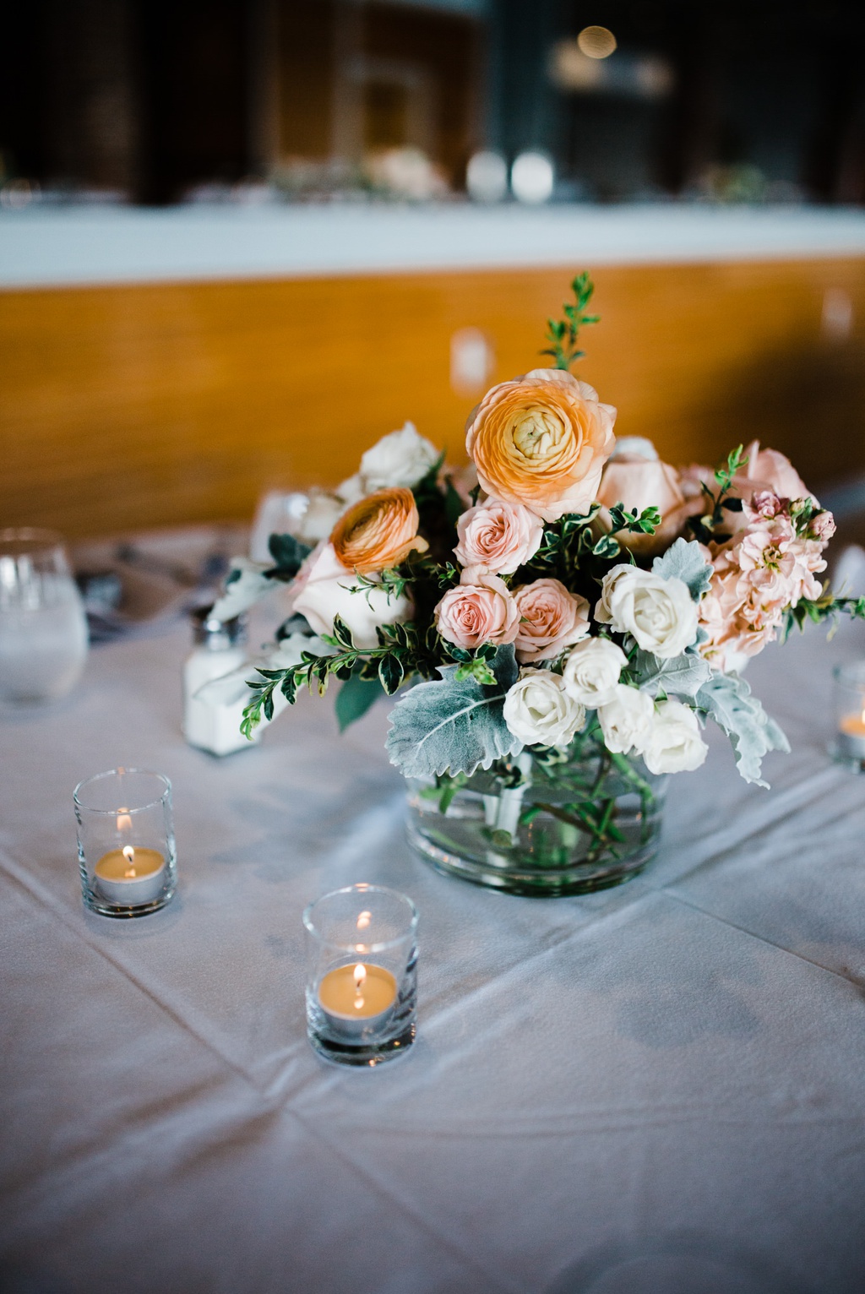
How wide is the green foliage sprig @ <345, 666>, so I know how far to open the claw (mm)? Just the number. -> 33
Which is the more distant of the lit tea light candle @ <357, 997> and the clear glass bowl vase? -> clear glass bowl vase
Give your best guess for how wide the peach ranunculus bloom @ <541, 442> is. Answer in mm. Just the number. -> 71
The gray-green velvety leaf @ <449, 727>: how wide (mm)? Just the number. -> 58
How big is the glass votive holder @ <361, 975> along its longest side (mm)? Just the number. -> 84
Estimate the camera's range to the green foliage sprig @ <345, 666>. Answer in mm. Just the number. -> 828
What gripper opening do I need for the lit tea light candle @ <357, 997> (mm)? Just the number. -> 37
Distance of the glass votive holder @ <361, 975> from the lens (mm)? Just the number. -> 751
